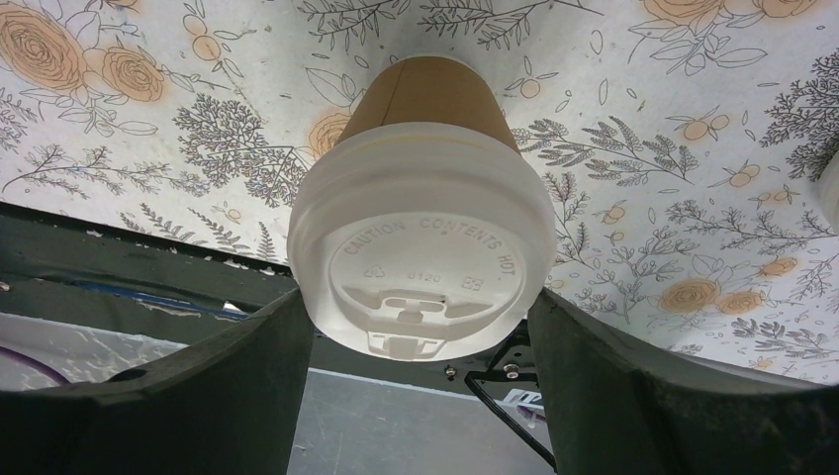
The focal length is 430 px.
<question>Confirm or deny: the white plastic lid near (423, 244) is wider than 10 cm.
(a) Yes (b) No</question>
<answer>(b)</answer>
